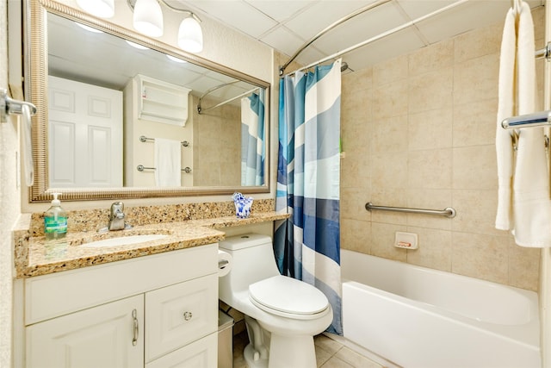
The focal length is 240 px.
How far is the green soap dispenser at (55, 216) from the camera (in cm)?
98.5
